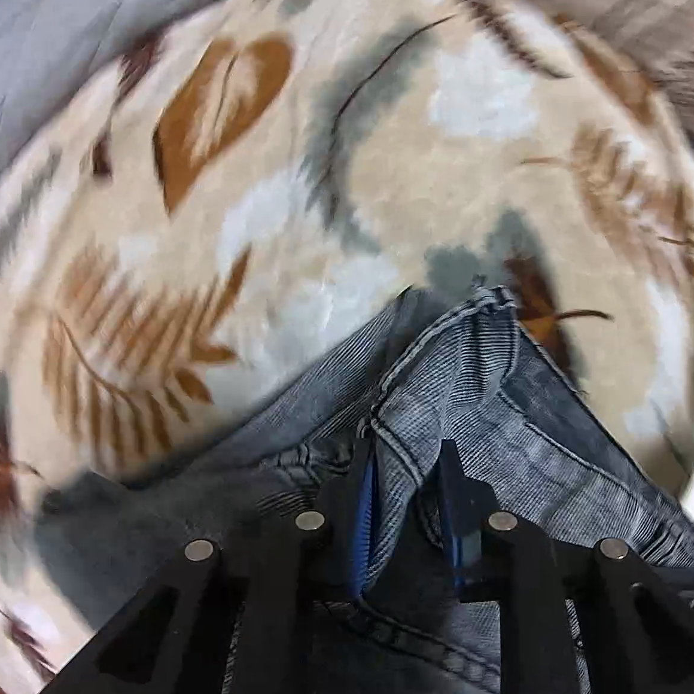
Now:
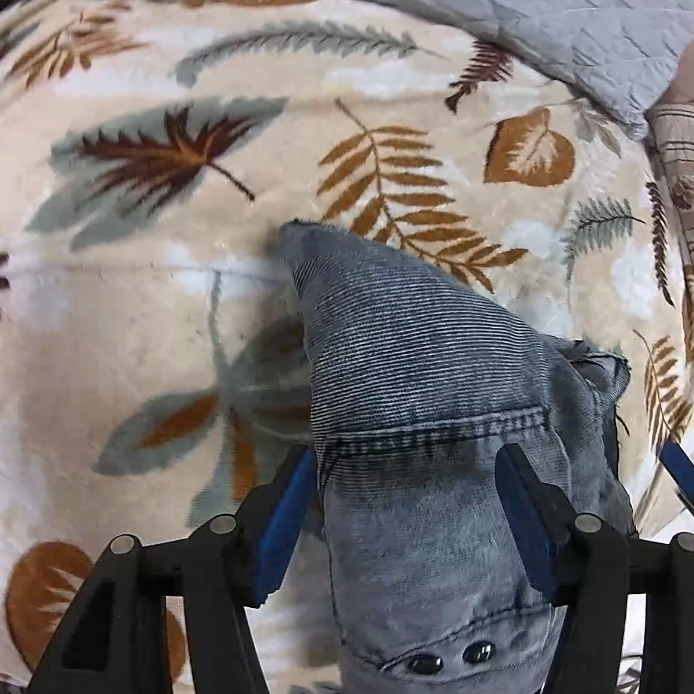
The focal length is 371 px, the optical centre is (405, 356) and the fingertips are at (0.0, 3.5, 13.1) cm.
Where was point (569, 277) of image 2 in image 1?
[333, 215]
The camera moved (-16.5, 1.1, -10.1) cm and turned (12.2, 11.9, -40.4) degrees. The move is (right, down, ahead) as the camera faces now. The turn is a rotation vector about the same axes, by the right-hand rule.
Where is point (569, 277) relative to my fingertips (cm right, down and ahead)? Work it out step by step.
Same point in image 1: (333, 215)
Lens distortion: significant, but it mostly cancels in the depth
With the camera's turn undone = (333, 215) rotated by (-12.2, -11.9, 40.4) degrees = (344, 253)
Disparity in x = 344 - 569 = -225 px
Pixels from centre = 344 - 405 = -61 px
Depth = (focal length × move right - pixels from centre × move ahead) / disparity = (371 × (-16.5) - (-61) × (-10.1)) / (-225) = (-6121.5 - 616.1) / (-225) = -6737.6 / (-225) = 29.9 cm
Right of the camera ≈ 14.5 cm
Down from the camera ≈ -7.0 cm
From the fingertips = (right, down, depth) - fingertips = (14.5, -7.0, 29.9) - (0.0, 3.5, 13.1) = (14.5, -10.5, 16.8) cm
If I closed now, would that point be between the fingertips? no
